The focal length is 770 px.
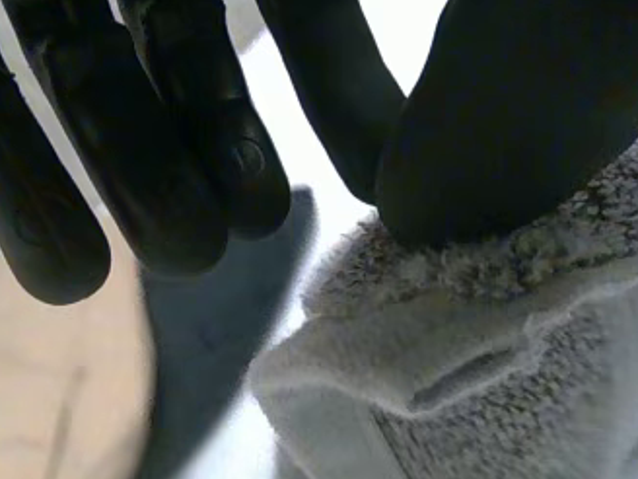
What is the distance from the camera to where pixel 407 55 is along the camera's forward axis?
0.563m

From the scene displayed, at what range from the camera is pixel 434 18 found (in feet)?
1.899

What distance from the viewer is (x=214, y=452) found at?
0.383 m

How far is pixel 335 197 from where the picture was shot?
0.488 m

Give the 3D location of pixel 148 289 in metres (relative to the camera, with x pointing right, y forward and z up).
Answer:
(-0.093, 0.410, -0.027)

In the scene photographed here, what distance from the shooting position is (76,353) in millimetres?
390

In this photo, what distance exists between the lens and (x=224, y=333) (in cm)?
39.4

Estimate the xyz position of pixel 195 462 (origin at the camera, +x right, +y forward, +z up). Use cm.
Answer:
(-6.4, 38.5, -11.5)

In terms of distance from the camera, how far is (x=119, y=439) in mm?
328

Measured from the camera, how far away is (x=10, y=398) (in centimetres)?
37.6

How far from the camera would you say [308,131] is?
0.572m
